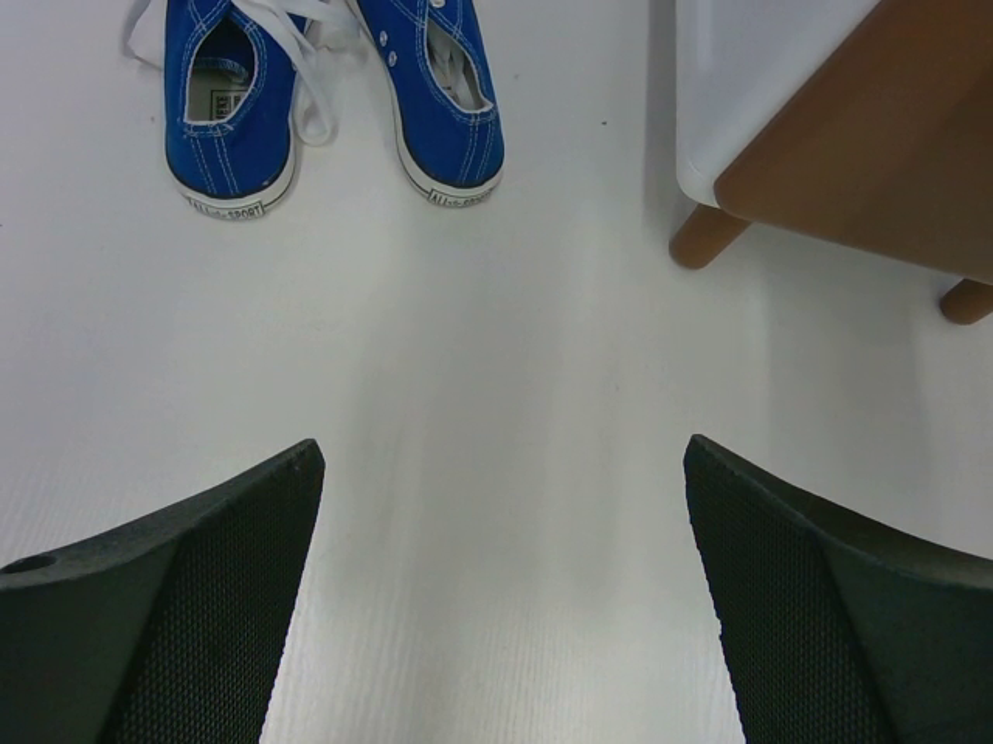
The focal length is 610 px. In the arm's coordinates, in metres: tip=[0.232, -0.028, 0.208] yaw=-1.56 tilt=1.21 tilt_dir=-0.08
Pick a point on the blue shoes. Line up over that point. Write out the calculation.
Blue shoes: at (450, 107)
Spot straight below the gripper: (415, 518)
Error right in the image ~ 0.002 m
Error up in the image ~ 0.210 m
Image right, in the arm's axes = (cos(yaw), sin(yaw)) = (cos(-1.56), sin(-1.56)) = (0.011, -1.000)
Image up, in the arm's axes = (-sin(yaw), cos(yaw)) = (1.000, 0.011)
Move = error right * image right + error up * image up = 0.002 * (0.011, -1.000) + 0.210 * (1.000, 0.011) = (0.210, 0.000) m
New position = tip + move = (0.232, -0.028) + (0.210, 0.000) = (0.442, -0.028) m
Length of the move = sqrt(0.210**2 + 0.000**2) = 0.210 m
Lined up already (within 0.02 m)? 0.210 >= 0.02, so no
